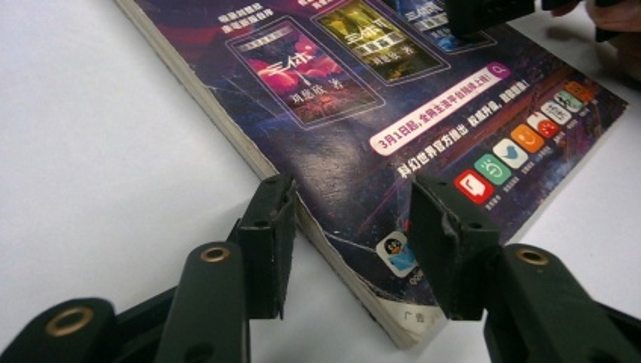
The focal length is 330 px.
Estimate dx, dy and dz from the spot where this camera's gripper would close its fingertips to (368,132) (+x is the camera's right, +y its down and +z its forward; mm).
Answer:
(9, -27, 17)

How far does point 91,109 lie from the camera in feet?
0.407

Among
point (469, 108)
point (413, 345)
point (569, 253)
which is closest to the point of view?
point (413, 345)

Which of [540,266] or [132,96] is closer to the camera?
[540,266]

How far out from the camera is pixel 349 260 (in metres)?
0.099

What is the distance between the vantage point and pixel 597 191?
146 mm

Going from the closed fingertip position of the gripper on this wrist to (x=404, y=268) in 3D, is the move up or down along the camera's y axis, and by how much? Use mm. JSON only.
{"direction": "down", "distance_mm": 19}

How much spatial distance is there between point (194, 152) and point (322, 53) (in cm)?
7.4

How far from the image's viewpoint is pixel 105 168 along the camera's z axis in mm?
112

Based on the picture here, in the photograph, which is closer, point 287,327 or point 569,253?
point 287,327

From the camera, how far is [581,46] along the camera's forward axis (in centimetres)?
21.4

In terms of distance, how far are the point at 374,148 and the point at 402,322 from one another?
6.3 cm

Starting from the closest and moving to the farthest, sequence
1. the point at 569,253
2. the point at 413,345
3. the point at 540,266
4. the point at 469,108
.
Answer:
the point at 540,266 → the point at 413,345 → the point at 569,253 → the point at 469,108

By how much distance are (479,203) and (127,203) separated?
4.84 inches

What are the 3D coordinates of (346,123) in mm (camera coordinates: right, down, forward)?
(10, -24, 131)

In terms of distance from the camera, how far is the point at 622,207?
0.144 m

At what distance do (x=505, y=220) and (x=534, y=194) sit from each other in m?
0.022

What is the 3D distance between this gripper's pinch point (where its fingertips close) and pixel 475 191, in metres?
0.050

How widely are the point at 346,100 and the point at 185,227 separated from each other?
80 mm

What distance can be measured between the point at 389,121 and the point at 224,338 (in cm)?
11.0

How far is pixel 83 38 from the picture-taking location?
0.142 meters

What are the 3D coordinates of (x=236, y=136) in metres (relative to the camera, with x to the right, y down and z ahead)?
(-0.031, -0.017, 0.122)

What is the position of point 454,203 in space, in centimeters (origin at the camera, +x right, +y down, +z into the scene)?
(3.2, 0.5, 7.7)

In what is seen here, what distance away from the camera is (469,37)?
0.592 feet

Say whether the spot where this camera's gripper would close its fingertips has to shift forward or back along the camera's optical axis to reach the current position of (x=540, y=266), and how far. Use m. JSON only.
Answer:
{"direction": "back", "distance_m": 0.052}

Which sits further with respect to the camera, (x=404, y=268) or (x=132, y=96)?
(x=132, y=96)

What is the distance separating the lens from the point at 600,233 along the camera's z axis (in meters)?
0.134
